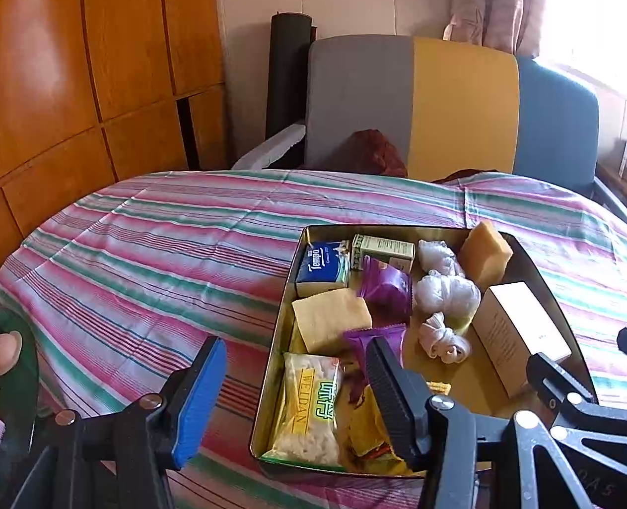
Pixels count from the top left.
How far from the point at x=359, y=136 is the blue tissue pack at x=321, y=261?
78.2 cm

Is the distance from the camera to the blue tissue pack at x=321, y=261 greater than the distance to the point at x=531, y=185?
no

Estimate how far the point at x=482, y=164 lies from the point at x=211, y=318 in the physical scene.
97.4 cm

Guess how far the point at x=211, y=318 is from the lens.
32.0 cm

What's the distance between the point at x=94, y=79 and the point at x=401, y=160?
105.0 cm

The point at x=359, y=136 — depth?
98.5 cm

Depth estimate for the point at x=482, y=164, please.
89.4 cm

